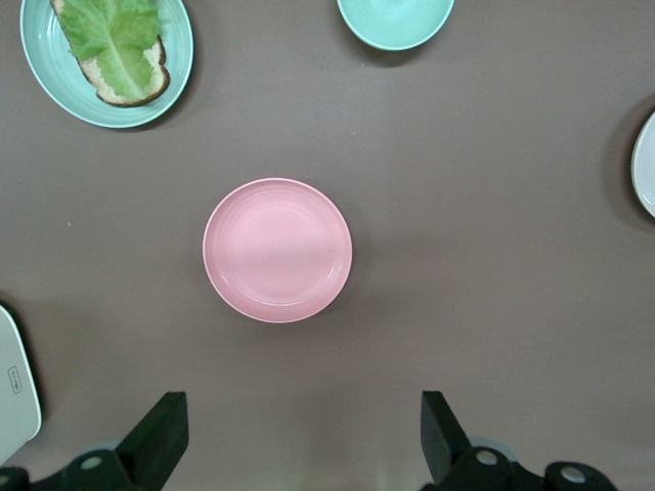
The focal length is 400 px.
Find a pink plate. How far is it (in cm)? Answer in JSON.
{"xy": [277, 251], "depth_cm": 55.1}
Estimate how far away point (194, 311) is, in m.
0.571
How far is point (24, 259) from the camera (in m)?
0.549
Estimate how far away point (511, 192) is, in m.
0.538
